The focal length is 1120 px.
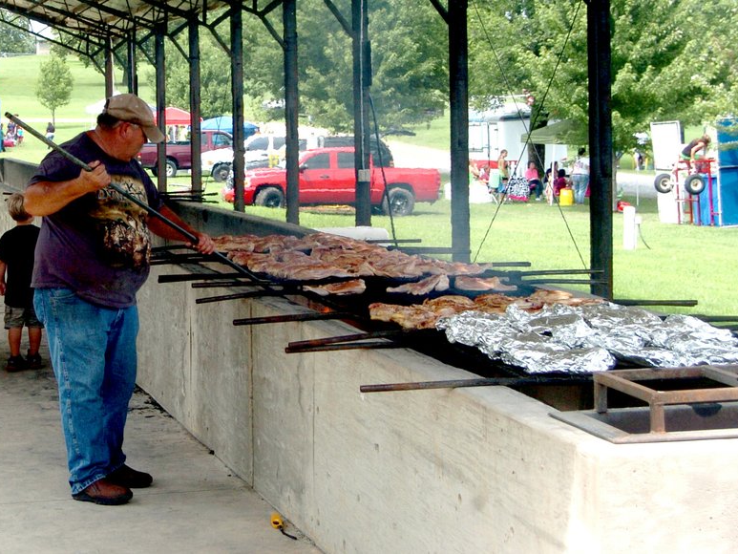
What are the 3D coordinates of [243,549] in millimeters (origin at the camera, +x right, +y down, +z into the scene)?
(-574, 1250, 5153)

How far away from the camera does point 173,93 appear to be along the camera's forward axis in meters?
70.1

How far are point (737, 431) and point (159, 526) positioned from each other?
126 inches

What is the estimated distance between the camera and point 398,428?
4215 millimetres

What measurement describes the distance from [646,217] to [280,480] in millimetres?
24665

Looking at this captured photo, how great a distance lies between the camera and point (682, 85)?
31536mm

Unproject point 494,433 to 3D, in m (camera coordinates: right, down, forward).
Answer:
(0.39, 0.48, 3.48)

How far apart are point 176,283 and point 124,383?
212cm

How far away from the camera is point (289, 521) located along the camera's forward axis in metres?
5.53

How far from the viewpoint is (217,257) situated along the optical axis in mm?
6775

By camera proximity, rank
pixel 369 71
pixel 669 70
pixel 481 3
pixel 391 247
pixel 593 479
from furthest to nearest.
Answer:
pixel 481 3 → pixel 669 70 → pixel 369 71 → pixel 391 247 → pixel 593 479

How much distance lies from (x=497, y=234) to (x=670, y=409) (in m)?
21.3

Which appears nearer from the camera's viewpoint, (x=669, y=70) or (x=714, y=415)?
(x=714, y=415)

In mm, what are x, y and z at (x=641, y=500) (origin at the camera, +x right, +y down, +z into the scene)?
(717, 588, 2960)

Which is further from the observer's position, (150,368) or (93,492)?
(150,368)

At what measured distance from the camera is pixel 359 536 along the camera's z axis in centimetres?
461

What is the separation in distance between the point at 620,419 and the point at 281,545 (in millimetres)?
2272

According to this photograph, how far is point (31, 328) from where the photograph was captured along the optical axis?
33.1ft

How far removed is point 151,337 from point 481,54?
102 feet

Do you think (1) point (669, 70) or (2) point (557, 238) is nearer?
(2) point (557, 238)

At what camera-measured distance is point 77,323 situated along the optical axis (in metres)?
5.53

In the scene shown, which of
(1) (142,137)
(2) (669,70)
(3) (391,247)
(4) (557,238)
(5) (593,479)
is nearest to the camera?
(5) (593,479)

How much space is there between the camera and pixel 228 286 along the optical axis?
6353 mm
